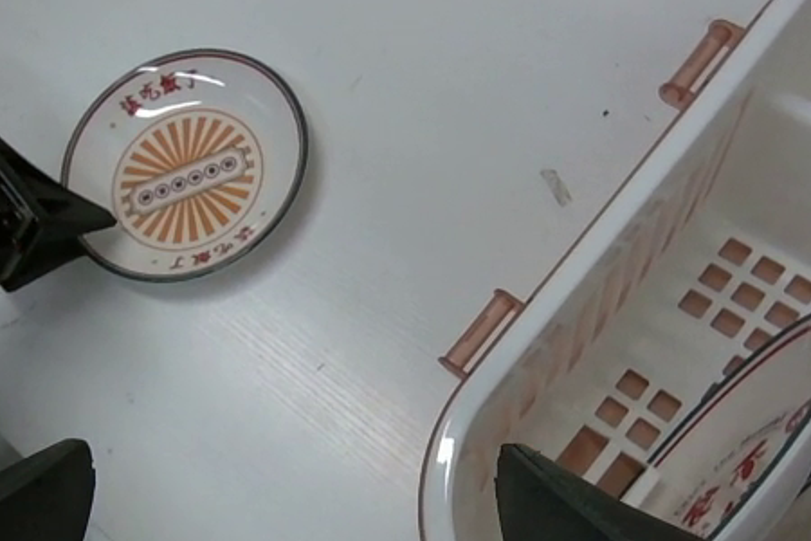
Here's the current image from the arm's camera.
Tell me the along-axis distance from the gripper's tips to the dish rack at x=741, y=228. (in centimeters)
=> I'd say 27.3 centimeters.
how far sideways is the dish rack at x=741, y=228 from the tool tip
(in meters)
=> About 0.272 meters to the right, I think.
